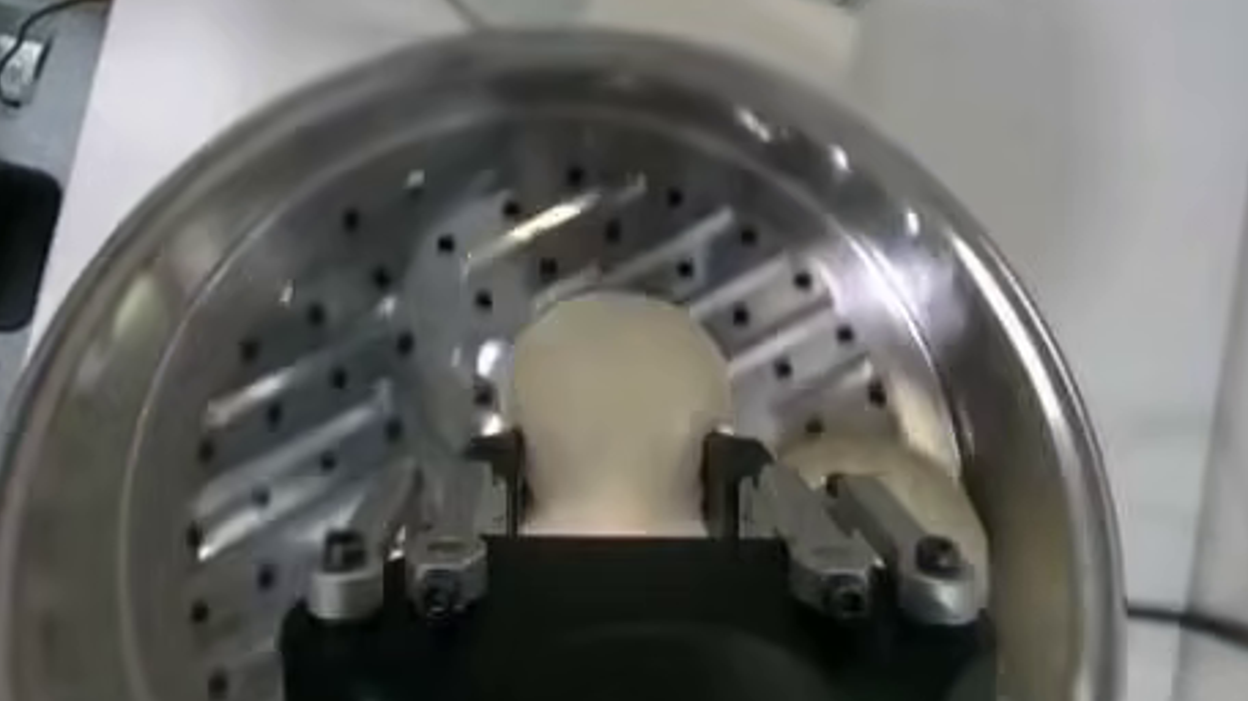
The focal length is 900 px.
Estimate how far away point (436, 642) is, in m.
0.136
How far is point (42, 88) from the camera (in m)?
0.962
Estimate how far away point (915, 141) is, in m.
0.463
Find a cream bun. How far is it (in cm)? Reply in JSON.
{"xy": [622, 406], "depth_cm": 22.6}
